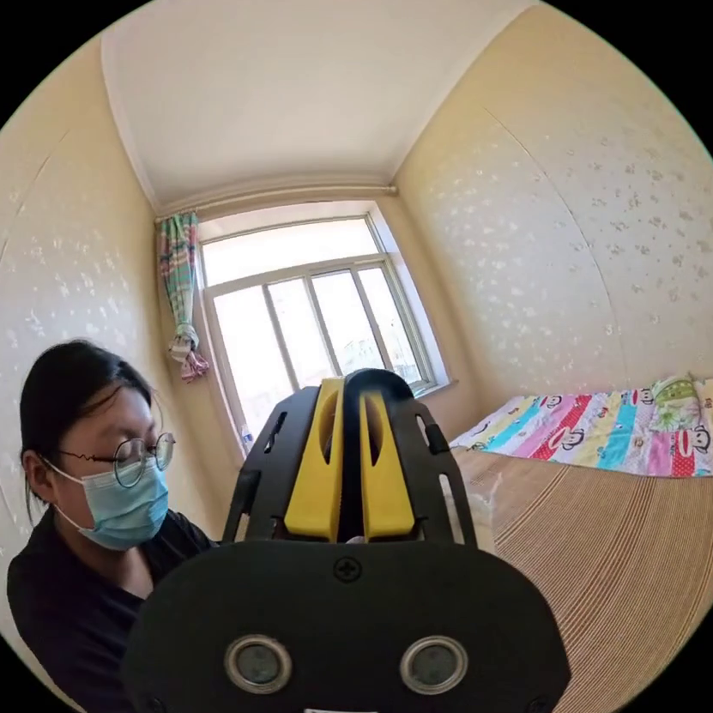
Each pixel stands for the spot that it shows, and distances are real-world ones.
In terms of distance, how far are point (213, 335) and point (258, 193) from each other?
46.84 inches

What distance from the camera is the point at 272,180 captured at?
1.63 m

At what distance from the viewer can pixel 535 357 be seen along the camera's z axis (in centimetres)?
138.0

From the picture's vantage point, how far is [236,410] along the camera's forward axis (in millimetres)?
1473

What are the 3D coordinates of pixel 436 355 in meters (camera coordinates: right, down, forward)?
(0.673, -0.016, 1.973)

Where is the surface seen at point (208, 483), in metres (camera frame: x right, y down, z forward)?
(-0.966, 0.805, 1.242)

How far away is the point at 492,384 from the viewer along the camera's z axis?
177.9 centimetres

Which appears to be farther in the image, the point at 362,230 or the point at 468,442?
the point at 362,230

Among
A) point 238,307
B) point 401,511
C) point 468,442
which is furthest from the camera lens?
point 238,307

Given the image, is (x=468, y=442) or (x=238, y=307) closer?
(x=468, y=442)

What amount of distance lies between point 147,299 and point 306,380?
124.7cm

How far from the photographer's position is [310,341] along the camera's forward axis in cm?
180.2

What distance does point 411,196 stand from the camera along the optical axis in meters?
2.00

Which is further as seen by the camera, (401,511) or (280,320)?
(280,320)

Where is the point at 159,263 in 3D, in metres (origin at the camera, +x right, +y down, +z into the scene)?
(-1.389, -0.705, 1.310)

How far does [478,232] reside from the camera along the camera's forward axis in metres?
1.54

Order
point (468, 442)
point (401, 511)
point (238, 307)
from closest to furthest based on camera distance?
1. point (401, 511)
2. point (468, 442)
3. point (238, 307)

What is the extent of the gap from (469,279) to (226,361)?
192.4 centimetres

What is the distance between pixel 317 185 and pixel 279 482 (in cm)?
237.2

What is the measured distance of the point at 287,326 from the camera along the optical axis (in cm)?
176.9

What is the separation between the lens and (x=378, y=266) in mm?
2186

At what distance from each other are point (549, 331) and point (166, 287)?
2550 mm

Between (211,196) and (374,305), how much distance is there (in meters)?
1.65
